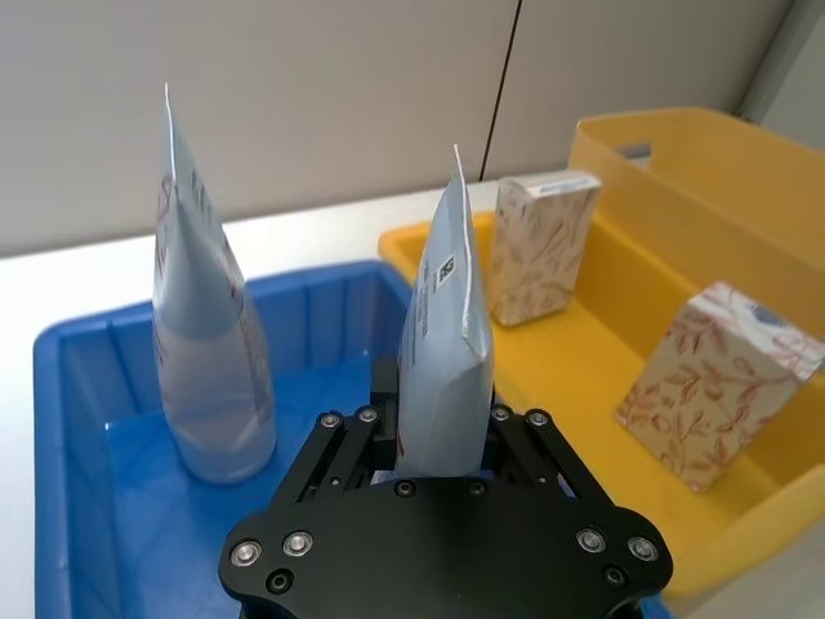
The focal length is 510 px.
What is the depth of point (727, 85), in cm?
68.8
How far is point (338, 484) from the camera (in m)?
0.131
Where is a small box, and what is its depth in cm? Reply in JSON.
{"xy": [728, 364], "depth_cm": 24.3}
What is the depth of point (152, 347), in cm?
24.3
